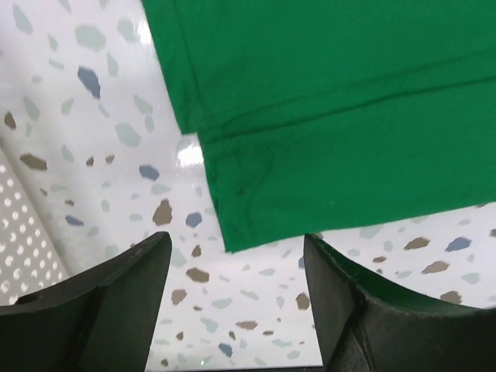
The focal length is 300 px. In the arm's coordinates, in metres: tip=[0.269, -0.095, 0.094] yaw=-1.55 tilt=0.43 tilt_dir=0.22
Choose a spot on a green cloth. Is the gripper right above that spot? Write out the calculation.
Green cloth: pixel (338, 114)
Going straight down, the gripper lands at: (251, 175)
Gap right in the picture ≈ 0.058 m
Gap up in the picture ≈ 0.047 m
Picture right, in the arm's axes = (cos(yaw), sin(yaw)) = (cos(-1.55), sin(-1.55)) = (0.021, -1.000)
Picture up, in the arm's axes = (-sin(yaw), cos(yaw)) = (1.000, 0.021)
Move = gap right × picture right + gap up × picture up = 0.058 × (0.021, -1.000) + 0.047 × (1.000, 0.021) = (0.048, -0.057) m
Goal = tip + move = (0.269, -0.095) + (0.048, -0.057) = (0.317, -0.152) m
Length of the move = √(0.048² + (-0.057)²) = 0.075 m
Lined up (within 0.02 m)? 0.075 ≥ 0.02, so no
